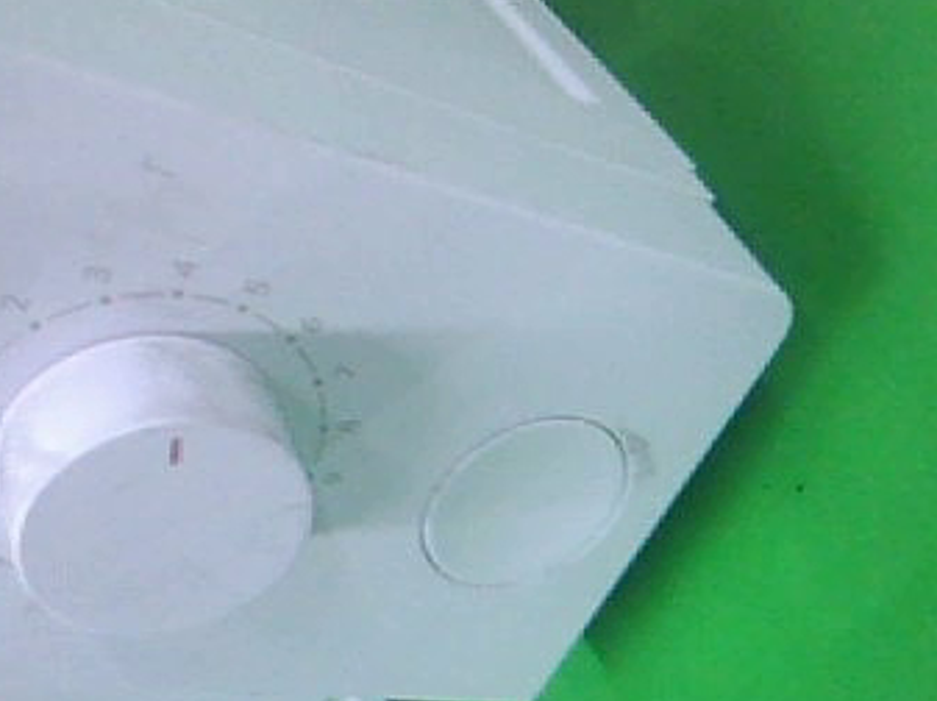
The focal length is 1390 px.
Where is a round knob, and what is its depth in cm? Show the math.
Position in the image: (154, 485)
Edge pixels: (85, 348), (205, 624)
Size in pixels = √((205 − 85)² + (624 − 348)²) = 301 px
Real size ≈ 3.8 cm
Depth = focal length × real size / size in pixels = 1390 × 3.8 / 301 = 17.5 cm
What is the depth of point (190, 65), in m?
0.159
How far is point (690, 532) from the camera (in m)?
0.247
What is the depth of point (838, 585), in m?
0.221
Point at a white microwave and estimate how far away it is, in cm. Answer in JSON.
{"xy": [343, 159], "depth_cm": 16.4}
